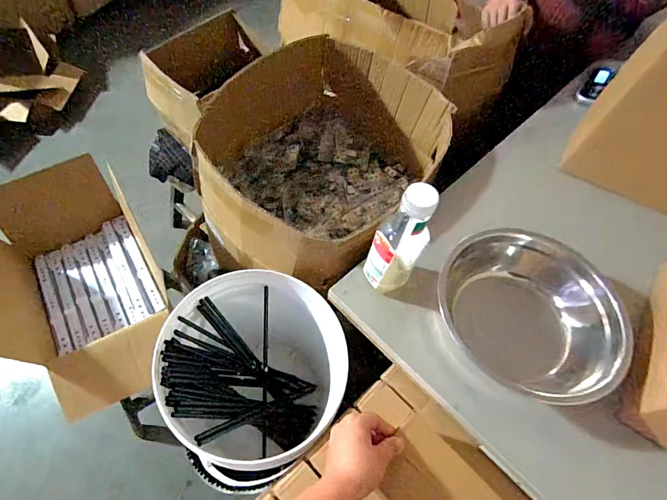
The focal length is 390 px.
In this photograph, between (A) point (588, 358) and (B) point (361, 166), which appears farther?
(B) point (361, 166)

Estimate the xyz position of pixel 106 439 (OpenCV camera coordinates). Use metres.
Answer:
(-0.738, 0.615, 1.206)

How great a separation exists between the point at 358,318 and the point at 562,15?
38.94 inches

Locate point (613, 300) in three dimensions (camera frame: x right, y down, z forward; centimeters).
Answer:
(39.0, 7.1, 59.5)

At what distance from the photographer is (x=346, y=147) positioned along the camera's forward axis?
1.027 metres

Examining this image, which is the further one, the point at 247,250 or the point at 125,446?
the point at 125,446

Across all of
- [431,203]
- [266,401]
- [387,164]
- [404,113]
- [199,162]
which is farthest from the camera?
[387,164]

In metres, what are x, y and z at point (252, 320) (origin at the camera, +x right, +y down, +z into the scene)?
(-0.180, 0.154, 0.845)

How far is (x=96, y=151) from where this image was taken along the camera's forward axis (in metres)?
2.124

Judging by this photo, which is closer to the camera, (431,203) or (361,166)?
(431,203)

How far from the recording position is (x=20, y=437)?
1.185 m

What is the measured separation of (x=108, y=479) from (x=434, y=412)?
1.125 meters

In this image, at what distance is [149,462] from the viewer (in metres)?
1.178

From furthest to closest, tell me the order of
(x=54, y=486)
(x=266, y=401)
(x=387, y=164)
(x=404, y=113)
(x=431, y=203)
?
(x=54, y=486), (x=387, y=164), (x=404, y=113), (x=266, y=401), (x=431, y=203)

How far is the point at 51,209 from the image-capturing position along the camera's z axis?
841 mm

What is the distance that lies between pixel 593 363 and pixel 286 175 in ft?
2.360

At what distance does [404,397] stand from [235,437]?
48.6 cm

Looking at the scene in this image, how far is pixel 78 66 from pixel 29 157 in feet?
1.820

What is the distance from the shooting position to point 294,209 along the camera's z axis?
966 mm

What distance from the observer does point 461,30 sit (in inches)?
46.37

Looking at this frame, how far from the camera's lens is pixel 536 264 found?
2.137 ft

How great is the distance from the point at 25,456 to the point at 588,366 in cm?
154.2

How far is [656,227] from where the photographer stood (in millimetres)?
837
